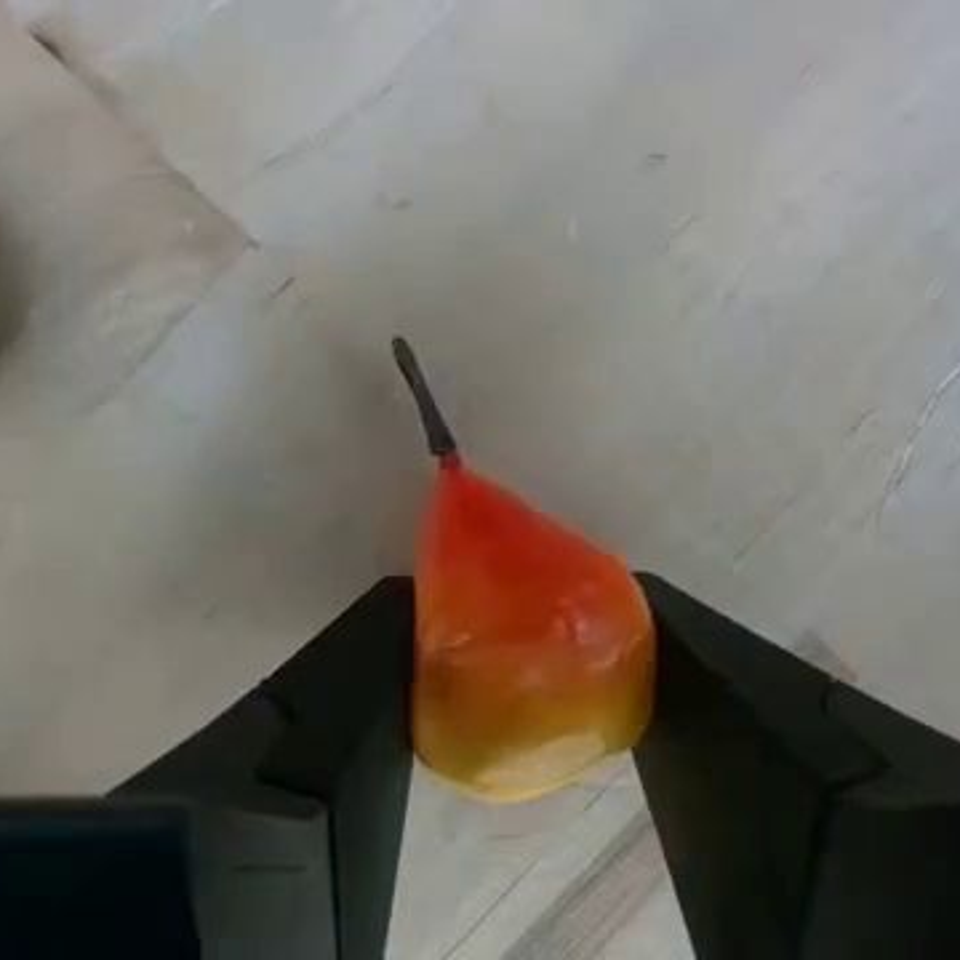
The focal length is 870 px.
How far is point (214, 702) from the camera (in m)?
0.108
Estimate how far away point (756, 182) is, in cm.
10.8
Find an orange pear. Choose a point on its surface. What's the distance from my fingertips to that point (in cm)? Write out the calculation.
Where the fingertips would meet: pixel (534, 624), depth: about 10.9 cm
Orange pear: pixel (521, 641), depth: about 8.5 cm
Forward = object depth - fingertip depth = 8.5 - 10.9 = -2.4 cm
Right of the fingertips: about -0.4 cm
Down from the fingertips: about -0.2 cm
Straight-line distance = sqrt(forward^2 + right^2 + down^2) = sqrt((-2.4)^2 + (-0.4)^2 + (-0.2)^2) = 2.4 cm
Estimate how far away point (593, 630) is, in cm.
8.5
